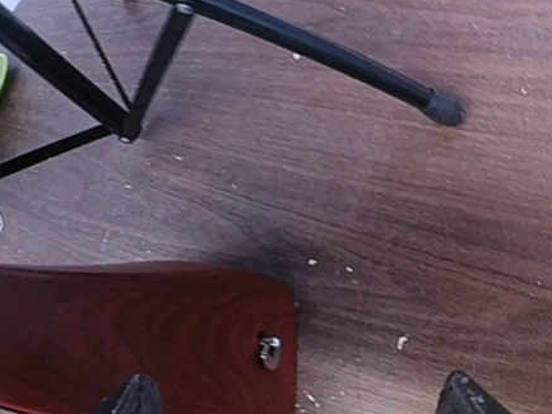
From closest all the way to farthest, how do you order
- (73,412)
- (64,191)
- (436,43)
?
(73,412)
(436,43)
(64,191)

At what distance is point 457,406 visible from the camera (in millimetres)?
81

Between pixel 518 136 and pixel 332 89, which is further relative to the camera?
pixel 332 89

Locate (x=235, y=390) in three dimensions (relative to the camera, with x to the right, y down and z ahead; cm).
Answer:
(-1.7, 7.7, 17.1)

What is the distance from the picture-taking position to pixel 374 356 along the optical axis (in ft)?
0.690

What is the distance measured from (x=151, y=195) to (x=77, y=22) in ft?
1.011

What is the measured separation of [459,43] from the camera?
252 millimetres

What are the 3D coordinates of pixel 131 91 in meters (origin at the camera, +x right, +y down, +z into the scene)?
(-0.129, -0.101, 0.361)

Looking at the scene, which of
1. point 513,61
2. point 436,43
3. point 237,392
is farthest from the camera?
point 436,43

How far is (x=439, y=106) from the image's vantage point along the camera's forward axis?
0.219 metres

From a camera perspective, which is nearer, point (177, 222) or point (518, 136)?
point (518, 136)

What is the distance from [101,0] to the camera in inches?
18.05

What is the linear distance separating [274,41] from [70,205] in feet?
0.794

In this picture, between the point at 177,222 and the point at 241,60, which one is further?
the point at 241,60

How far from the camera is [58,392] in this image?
0.104 meters

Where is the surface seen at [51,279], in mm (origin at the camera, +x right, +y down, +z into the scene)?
(-63, 21, 110)

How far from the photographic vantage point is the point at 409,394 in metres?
0.196

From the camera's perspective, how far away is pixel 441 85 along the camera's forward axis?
0.247 meters

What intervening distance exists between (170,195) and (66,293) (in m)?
0.189

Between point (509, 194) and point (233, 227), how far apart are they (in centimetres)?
16.4

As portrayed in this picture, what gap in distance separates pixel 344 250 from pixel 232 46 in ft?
0.633

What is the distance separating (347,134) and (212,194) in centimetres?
9.6

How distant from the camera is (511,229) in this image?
0.203m
